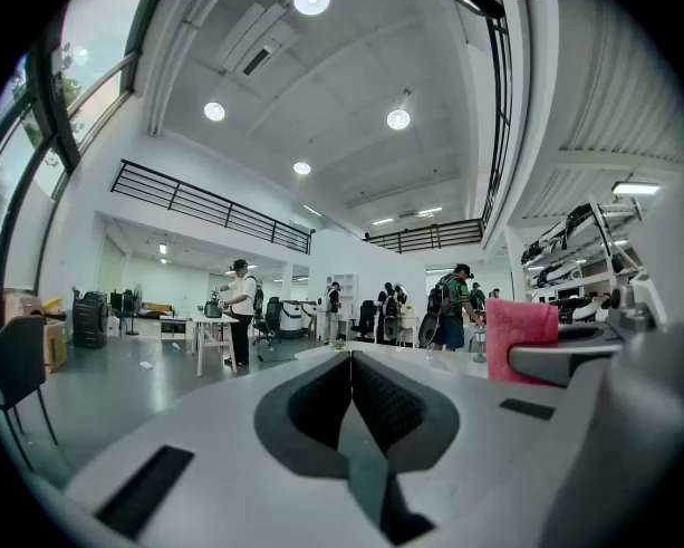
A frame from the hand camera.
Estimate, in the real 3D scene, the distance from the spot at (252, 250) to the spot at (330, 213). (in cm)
My estimate is 354.3cm.
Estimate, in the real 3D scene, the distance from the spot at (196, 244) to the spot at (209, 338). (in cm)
My estimate is 282.5cm.
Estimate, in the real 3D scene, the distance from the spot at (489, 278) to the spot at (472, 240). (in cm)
My estimate is 134.7cm.
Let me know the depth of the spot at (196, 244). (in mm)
I'd estimate 3622mm.
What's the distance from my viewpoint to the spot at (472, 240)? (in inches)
I'd say 181.5in.
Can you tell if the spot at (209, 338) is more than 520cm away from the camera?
No.
